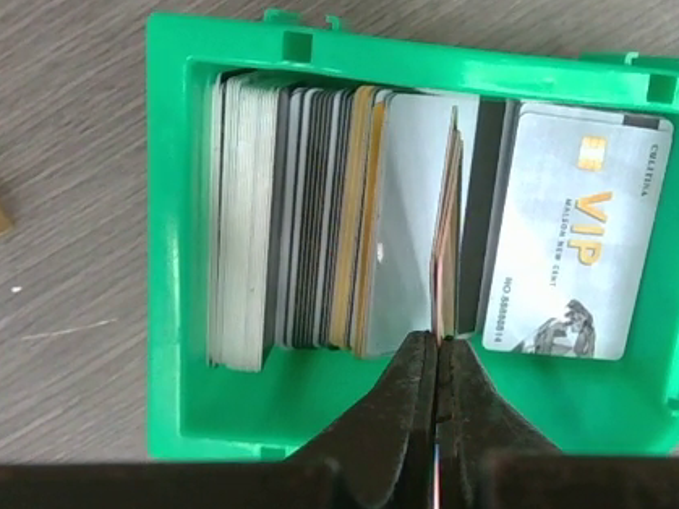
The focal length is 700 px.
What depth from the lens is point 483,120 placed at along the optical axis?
22.8 cm

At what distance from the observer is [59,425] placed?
29.4 cm

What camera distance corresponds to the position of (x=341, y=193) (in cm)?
22.0

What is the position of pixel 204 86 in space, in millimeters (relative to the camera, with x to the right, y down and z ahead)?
(-33, -42, 182)

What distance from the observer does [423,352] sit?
126 mm

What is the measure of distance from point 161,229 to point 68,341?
0.392 ft

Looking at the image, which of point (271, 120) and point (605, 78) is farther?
point (271, 120)

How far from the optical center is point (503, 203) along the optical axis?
0.767 ft

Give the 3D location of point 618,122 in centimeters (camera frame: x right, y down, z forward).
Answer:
(9.3, -4.4, 22.3)

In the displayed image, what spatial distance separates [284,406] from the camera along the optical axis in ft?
0.709

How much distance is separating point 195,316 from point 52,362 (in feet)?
0.367

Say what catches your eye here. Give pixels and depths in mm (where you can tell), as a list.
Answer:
- single thin card (448, 218)
- green plastic bin (175, 274): 190 mm

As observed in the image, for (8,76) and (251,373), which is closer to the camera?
(251,373)

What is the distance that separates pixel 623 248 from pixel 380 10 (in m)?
0.117

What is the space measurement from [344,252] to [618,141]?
0.099 metres

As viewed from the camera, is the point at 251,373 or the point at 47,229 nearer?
the point at 251,373

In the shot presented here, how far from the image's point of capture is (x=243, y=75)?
0.199 meters

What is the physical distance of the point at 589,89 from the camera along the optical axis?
0.164m
